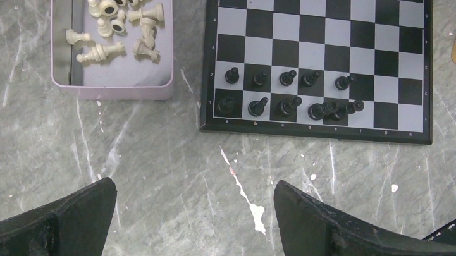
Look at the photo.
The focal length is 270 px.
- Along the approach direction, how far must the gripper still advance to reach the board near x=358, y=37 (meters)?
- That'd be 0.23 meters.
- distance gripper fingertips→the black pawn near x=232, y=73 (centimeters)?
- 17 centimeters away.
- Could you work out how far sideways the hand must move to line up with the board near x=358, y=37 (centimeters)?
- About 19 centimeters right, I think.
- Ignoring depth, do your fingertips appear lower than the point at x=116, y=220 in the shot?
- No.
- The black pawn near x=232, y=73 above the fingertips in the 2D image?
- Yes.
